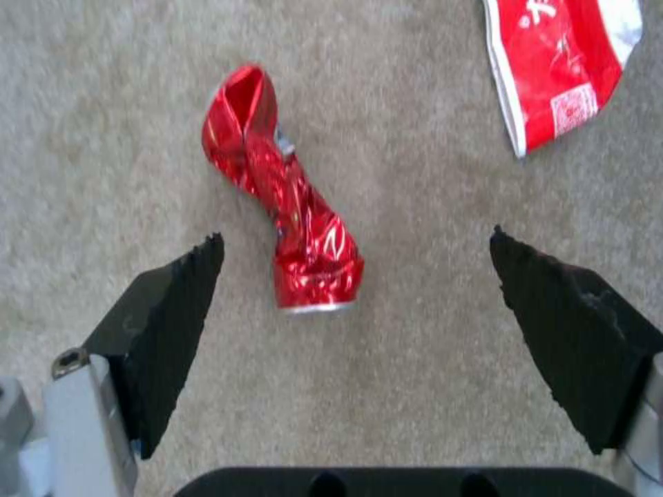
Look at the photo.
Q1. how far apart the point at <551, 307> and the point at <336, 240>
(Unit: mm) A rough figure will do. Just the number.
A1. 122

Q2. how far apart the point at <59, 339> and the point at <123, 256>
(Unit: mm) A rough figure will do. Just the number.
A2. 50

Q3. how far apart the point at <51, 326> and the point at <485, 395>
(Unit: mm) A rough figure will do. Just the number.
A3. 306

Q4. Which is closest to the camera between the point at <543, 325> and the point at <123, 256>?
A4. point at <543, 325>

